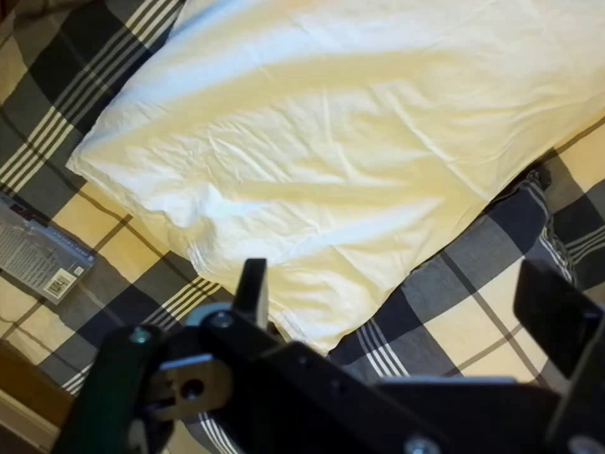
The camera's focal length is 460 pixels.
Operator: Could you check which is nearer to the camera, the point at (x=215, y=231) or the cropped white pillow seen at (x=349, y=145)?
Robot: The cropped white pillow seen at (x=349, y=145)
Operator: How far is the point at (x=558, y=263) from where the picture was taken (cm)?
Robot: 64.7 cm
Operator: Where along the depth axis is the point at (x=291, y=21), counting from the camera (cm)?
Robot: 50.4 cm
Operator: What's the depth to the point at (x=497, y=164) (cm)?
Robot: 52.8 cm
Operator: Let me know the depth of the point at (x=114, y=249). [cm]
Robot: 73.8 cm
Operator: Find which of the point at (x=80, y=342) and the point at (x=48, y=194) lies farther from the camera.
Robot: The point at (x=80, y=342)
